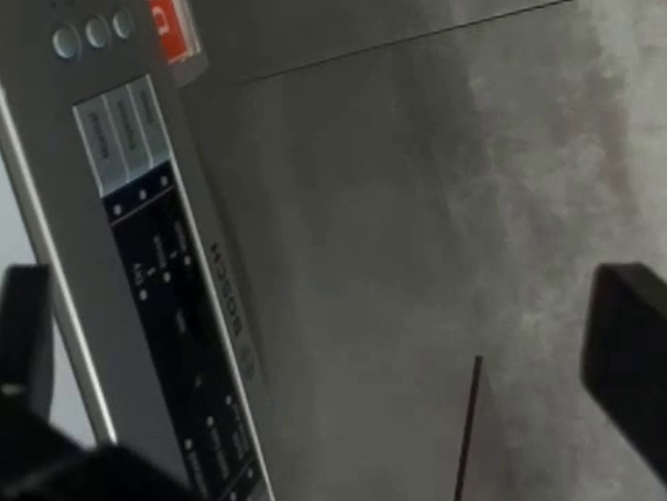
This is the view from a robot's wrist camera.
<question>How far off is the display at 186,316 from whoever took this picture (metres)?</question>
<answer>About 0.332 metres.</answer>
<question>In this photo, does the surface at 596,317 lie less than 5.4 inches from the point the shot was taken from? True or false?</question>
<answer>False.</answer>
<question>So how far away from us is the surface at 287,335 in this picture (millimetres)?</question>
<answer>About 1127 millimetres.</answer>
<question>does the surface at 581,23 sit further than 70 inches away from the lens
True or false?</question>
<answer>False.</answer>
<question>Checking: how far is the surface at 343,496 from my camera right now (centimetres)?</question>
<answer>About 118.6 centimetres.</answer>
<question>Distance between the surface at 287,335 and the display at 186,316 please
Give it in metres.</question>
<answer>About 0.798 metres.</answer>
